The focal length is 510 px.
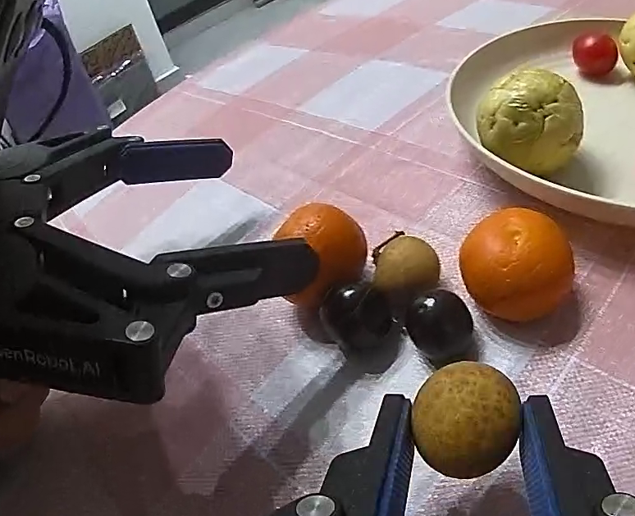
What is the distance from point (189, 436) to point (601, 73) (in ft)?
0.93

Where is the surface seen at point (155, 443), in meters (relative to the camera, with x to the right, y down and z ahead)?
(-0.067, 0.069, 0.180)

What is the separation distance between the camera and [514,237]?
15.1 centimetres

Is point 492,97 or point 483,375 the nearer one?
point 483,375

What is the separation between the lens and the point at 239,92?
0.38 meters

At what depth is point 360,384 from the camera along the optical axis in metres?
0.17

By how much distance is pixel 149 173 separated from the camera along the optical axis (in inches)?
8.36

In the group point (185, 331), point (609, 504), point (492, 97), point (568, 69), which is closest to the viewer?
point (609, 504)

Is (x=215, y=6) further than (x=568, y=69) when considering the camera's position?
Yes

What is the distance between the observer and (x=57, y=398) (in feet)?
0.71

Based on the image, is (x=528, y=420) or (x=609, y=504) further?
(x=528, y=420)

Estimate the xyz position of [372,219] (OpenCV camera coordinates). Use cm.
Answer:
(2.5, -1.7, 22.5)

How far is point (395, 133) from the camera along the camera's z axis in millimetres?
270

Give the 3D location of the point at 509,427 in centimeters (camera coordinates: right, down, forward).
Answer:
(4.1, 3.8, 10.1)

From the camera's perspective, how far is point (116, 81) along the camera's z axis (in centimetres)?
142.7

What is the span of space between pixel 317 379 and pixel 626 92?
0.745 ft

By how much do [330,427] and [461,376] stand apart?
6.8 cm

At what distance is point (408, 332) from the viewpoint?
16.1 cm

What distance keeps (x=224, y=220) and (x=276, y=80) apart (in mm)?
161

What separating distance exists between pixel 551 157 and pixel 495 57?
0.377 feet

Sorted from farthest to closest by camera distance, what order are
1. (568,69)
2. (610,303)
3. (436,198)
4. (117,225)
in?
(117,225) > (568,69) > (436,198) > (610,303)

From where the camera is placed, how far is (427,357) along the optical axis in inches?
6.28

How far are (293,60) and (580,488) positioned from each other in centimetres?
38.7
